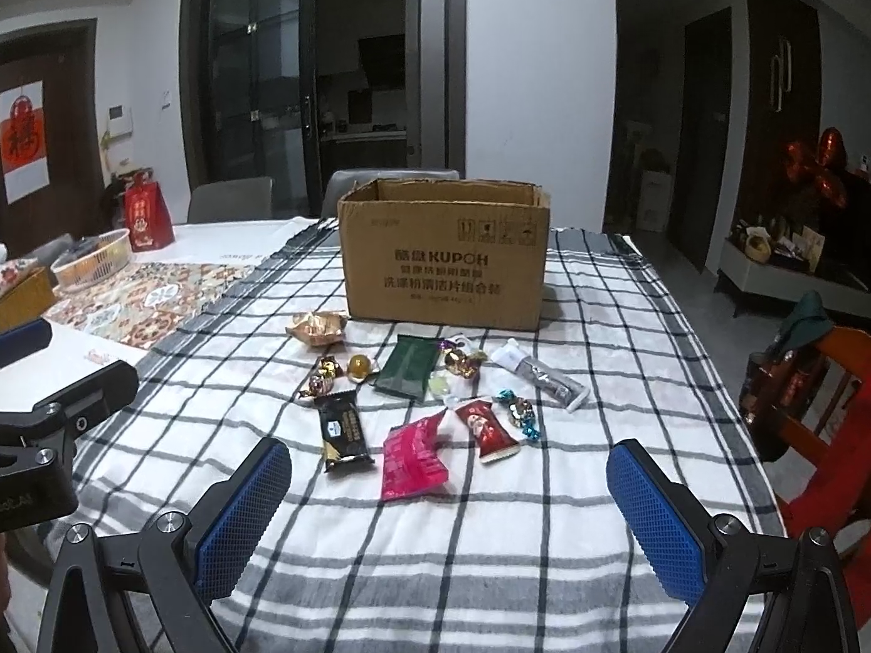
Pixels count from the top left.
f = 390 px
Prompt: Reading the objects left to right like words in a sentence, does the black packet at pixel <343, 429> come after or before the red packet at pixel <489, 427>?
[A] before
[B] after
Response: A

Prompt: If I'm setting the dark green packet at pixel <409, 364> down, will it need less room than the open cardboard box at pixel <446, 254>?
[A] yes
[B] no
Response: A

